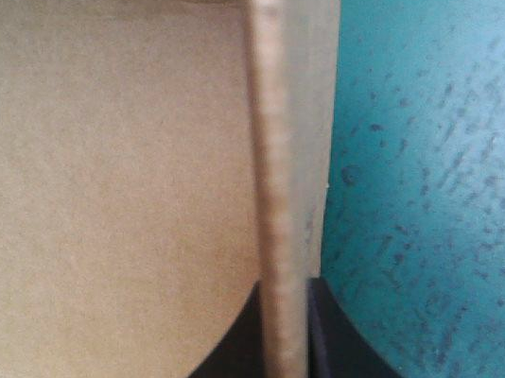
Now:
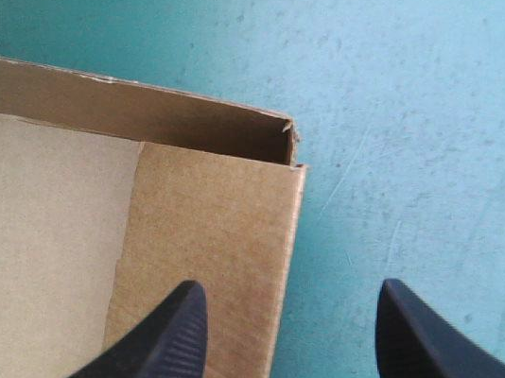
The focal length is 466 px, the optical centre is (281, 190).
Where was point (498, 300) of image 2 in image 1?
out of view
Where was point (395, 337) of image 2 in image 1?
on the gripper
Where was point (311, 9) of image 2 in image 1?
out of view
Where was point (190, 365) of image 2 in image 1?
on the gripper
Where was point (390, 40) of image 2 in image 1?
out of view
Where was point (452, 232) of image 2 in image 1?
out of view
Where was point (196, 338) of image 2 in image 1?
on the gripper
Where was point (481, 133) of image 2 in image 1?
out of view
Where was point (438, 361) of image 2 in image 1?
on the gripper
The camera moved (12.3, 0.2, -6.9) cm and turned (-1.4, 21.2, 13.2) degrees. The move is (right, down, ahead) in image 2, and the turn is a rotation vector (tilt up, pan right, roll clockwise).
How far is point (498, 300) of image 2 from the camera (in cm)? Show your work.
Same point in image 1: out of view, so can't triangulate
Depth ≈ 27.5 cm
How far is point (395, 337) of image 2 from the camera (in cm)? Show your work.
Same point in image 1: it moves with the camera, so can't triangulate
Depth ≈ 10.2 cm
